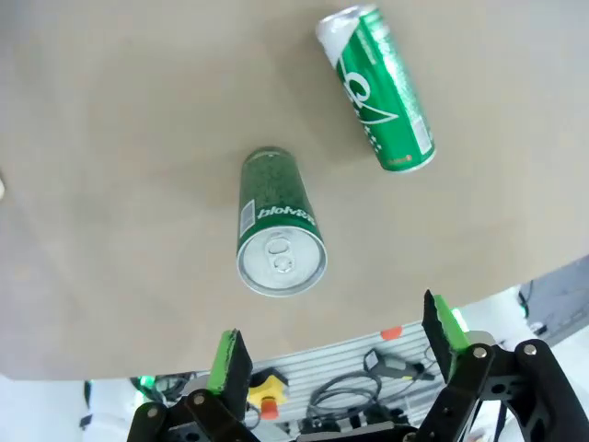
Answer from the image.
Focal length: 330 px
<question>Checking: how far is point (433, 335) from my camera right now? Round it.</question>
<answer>5 in</answer>
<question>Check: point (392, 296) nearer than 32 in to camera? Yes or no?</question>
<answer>yes</answer>
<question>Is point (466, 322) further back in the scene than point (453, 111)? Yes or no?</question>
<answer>yes</answer>
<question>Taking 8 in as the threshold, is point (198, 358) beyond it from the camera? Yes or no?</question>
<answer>yes</answer>
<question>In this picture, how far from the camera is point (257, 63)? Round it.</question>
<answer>9 in</answer>
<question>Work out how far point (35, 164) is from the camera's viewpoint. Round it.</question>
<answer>10 in</answer>
